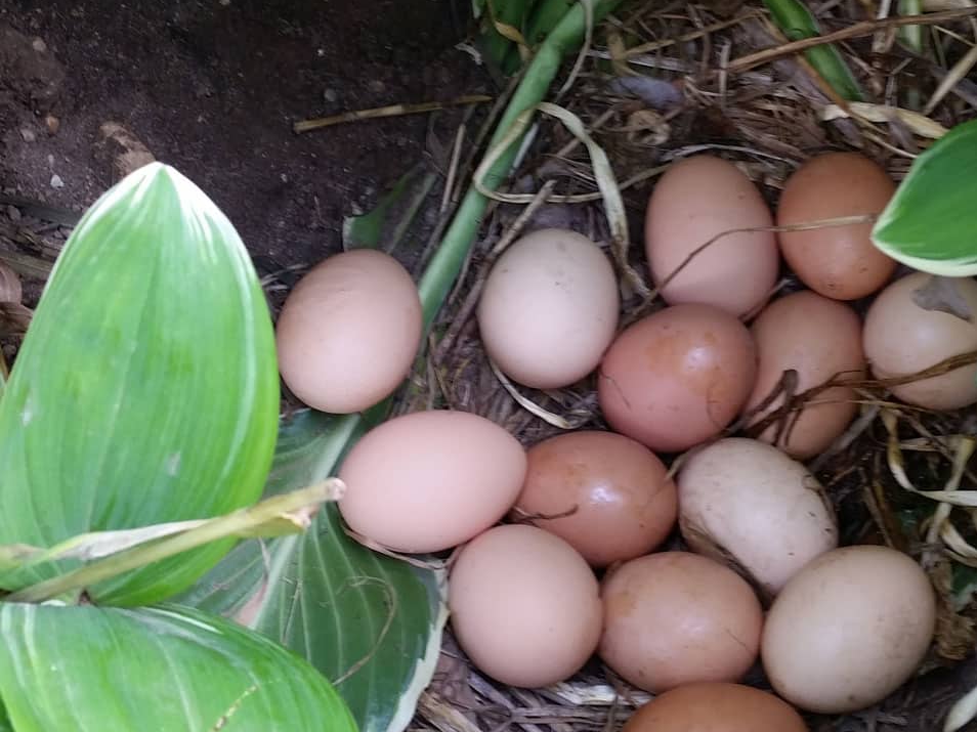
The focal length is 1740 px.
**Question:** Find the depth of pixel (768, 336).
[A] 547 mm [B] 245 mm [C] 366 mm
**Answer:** [A]

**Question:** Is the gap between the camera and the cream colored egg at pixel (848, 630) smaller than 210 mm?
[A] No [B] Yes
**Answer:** [A]

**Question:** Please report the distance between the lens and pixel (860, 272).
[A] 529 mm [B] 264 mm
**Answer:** [A]

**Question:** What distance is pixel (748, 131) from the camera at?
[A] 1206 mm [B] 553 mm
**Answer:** [B]

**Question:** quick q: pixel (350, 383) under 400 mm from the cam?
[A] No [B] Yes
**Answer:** [A]

